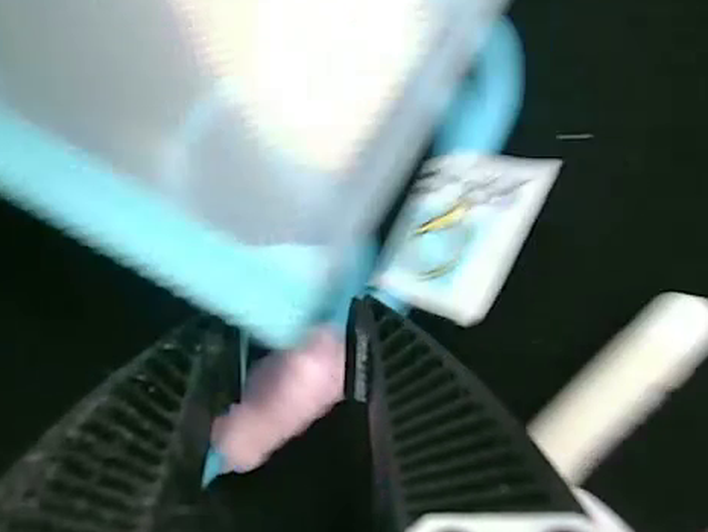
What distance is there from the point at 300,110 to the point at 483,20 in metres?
0.047

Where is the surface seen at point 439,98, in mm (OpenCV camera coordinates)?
(19, -38, 155)

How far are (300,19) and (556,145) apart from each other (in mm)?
64

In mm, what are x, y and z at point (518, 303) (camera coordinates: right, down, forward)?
(36, 8, 156)

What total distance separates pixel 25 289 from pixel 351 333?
0.069 m

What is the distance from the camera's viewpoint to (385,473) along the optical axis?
0.094 meters

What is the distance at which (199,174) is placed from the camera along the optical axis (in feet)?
0.473

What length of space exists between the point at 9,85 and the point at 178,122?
36 millimetres

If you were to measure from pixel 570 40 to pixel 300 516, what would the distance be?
0.120m

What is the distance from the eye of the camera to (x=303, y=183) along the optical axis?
14.8 cm

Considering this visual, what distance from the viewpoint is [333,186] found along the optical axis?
14.9cm

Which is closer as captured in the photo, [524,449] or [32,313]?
[524,449]

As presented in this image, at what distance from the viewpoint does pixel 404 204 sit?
0.152 m

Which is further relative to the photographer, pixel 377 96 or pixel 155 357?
pixel 377 96

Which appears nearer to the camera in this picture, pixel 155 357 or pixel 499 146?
pixel 155 357

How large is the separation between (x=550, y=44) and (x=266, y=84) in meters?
0.065

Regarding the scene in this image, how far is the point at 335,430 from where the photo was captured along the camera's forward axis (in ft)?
0.487

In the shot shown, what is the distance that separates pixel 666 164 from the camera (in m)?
0.162

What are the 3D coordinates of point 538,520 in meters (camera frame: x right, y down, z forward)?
(0.021, 0.029, 0.083)

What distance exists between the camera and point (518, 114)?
0.517 ft

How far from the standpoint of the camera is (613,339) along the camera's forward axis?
15.9 centimetres
